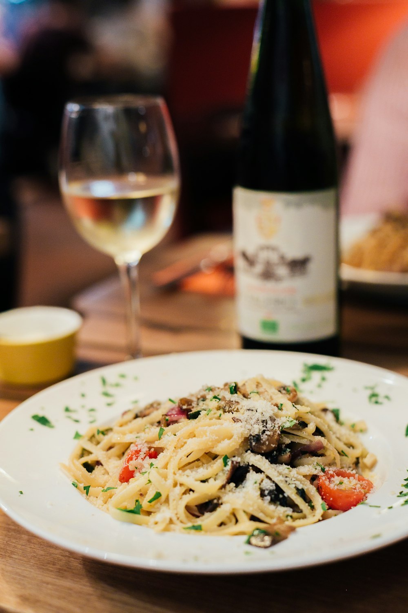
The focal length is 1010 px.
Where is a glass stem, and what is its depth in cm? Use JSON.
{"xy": [132, 305], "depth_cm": 78.1}
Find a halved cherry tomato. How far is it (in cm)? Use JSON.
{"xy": [342, 488], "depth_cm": 54.9}
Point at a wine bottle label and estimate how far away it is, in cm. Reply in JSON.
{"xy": [286, 264], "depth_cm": 74.7}
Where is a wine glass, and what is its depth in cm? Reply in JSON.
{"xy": [120, 181], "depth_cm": 75.4}
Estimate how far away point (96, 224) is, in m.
0.763
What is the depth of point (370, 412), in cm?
63.9
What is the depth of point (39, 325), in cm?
82.8
